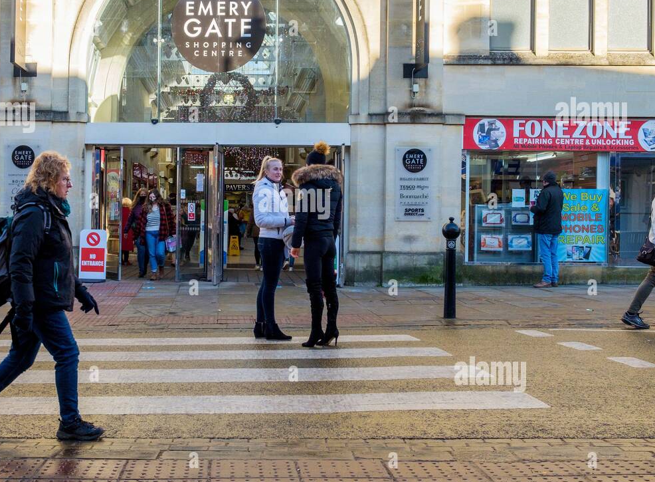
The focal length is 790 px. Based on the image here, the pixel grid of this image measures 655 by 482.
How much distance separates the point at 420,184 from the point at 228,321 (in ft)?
20.4

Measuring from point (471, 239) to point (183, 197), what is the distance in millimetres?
5761

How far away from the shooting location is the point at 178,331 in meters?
9.68

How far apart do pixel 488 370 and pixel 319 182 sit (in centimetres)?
261

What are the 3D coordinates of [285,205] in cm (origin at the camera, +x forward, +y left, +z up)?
(860, 46, 39)

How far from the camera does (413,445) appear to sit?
4848 mm

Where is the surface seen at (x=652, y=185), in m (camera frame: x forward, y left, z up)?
(16.02, -6.43, 1.11)

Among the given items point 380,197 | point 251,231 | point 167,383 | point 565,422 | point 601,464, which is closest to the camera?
point 601,464

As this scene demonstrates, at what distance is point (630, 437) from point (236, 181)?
15090 mm

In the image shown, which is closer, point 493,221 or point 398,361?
point 398,361

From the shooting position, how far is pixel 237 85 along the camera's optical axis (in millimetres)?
15595

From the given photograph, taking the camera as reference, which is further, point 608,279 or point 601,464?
point 608,279

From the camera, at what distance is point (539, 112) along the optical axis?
15465mm

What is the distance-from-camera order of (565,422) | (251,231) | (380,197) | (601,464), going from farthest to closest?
(251,231)
(380,197)
(565,422)
(601,464)

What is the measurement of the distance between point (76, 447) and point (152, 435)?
0.50 m

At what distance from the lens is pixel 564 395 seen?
20.4ft

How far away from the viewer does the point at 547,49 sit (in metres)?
15.7

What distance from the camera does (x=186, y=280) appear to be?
50.5 feet

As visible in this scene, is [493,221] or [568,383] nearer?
[568,383]

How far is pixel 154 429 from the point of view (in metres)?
5.18

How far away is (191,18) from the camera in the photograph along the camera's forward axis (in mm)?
15551

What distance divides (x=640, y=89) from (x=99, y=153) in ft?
35.0

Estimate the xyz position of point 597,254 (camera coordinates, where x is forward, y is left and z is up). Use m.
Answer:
(15.89, -5.32, -0.26)
